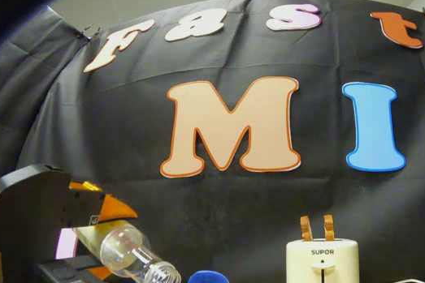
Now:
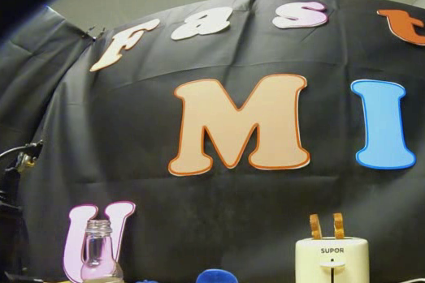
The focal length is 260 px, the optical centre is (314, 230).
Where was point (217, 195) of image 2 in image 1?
[208, 196]
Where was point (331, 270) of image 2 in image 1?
[322, 271]
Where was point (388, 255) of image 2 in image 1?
[379, 256]
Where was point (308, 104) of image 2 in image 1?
[299, 106]
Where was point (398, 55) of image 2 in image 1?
[390, 58]
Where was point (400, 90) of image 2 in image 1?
[391, 93]
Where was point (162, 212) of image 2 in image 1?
[153, 213]
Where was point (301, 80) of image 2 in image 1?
[292, 83]
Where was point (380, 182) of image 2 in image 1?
[371, 184]
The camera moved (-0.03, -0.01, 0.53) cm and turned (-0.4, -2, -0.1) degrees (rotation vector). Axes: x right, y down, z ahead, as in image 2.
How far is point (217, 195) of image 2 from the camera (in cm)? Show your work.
Same point in image 1: (208, 196)
Lens distortion: too large to triangulate
Depth: about 68.0 cm
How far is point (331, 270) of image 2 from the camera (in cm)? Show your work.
Same point in image 1: (322, 271)
Lens distortion: too large to triangulate
Depth: about 43.3 cm
